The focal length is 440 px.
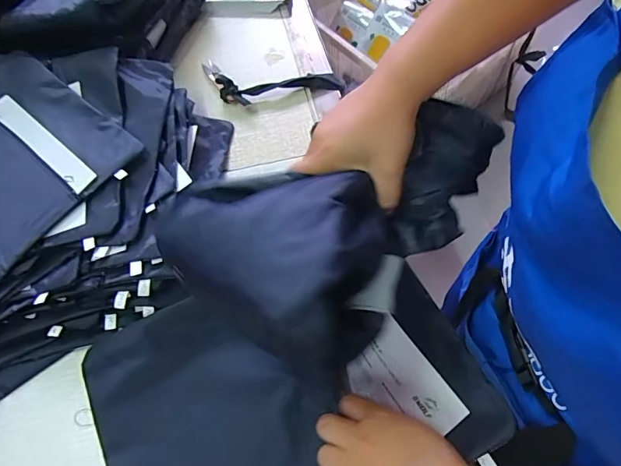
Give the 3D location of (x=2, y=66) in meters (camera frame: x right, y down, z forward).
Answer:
(-0.399, -0.217, 0.602)

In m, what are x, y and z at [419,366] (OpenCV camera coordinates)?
(0.108, 0.132, 0.425)

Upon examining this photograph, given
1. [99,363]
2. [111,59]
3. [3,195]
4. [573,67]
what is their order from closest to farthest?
[573,67] → [99,363] → [3,195] → [111,59]

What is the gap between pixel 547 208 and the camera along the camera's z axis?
0.181 m

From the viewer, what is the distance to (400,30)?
1521 mm

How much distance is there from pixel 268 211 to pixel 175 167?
9.92 inches

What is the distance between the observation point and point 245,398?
42.7cm

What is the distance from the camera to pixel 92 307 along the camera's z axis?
468 millimetres

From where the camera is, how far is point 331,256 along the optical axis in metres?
0.283

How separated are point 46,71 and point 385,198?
0.486 m

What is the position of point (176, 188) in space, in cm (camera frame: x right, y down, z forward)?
(-15.1, -5.1, 50.8)

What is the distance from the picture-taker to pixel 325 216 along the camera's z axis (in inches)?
11.97

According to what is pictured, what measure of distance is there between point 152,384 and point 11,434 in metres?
0.139

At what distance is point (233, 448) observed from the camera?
1.341 ft

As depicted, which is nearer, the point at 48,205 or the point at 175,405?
the point at 175,405

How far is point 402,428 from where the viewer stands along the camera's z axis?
0.335 meters

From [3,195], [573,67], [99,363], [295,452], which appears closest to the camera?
[573,67]

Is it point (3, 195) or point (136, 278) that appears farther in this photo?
point (3, 195)

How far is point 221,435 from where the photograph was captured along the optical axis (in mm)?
415

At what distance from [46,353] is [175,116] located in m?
0.306

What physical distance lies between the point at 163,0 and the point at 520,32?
531 mm

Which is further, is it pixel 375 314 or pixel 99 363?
pixel 99 363

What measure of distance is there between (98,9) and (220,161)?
0.778ft
